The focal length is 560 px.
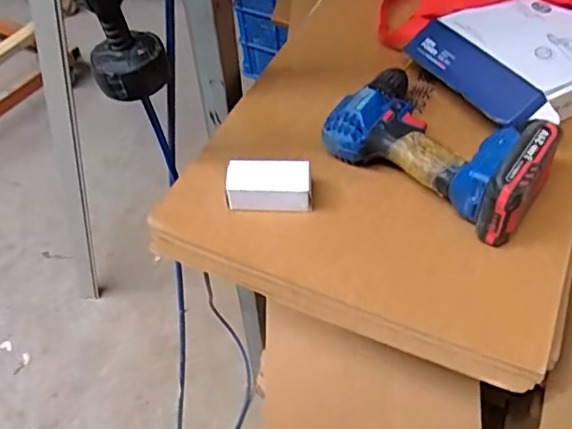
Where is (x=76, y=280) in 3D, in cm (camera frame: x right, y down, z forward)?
(-61.9, 19.5, 167.4)

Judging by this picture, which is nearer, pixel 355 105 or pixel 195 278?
pixel 355 105

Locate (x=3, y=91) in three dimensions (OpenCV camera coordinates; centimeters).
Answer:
(-102.7, -44.7, 206.3)

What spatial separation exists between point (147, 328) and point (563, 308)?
1263mm

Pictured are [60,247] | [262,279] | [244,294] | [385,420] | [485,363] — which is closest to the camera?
[485,363]

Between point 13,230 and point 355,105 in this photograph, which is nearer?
point 355,105

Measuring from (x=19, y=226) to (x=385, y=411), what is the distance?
4.581ft

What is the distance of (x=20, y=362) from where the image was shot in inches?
60.05

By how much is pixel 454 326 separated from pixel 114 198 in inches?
62.44

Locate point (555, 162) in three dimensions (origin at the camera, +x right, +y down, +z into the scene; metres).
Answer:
(0.287, -0.056, 0.593)

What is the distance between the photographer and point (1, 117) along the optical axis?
80.71 inches

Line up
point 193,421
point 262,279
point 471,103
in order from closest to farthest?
point 262,279 → point 471,103 → point 193,421

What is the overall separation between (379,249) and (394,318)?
75 mm

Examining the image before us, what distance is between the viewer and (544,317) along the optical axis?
489mm

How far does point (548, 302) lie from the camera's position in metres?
0.497

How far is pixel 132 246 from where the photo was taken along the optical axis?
171.6cm

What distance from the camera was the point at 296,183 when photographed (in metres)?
0.567

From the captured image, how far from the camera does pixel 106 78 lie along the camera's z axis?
508 mm

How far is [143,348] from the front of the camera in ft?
5.046

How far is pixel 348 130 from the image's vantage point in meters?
0.585

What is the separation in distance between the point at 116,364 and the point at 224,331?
32.6cm

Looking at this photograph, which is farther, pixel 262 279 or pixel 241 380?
pixel 241 380

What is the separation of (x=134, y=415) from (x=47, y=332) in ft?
1.236
